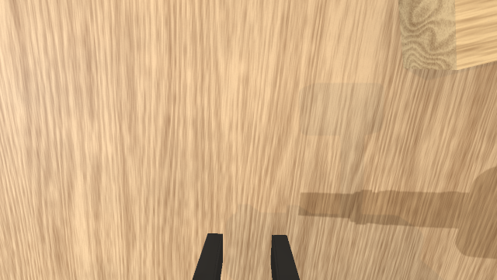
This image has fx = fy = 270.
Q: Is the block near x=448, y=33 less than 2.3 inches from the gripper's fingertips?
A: No.
